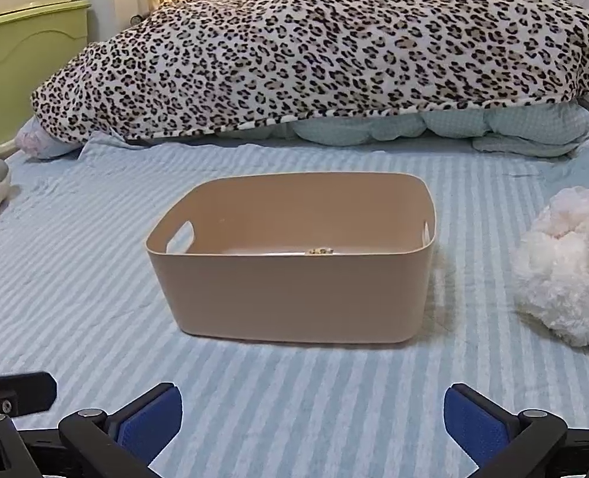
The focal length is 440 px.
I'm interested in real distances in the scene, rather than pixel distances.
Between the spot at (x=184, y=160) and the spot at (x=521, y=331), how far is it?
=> 76.8 centimetres
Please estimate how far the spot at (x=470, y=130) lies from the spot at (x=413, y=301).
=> 63.5 centimetres
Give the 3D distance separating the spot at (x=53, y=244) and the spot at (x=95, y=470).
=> 72.1 centimetres
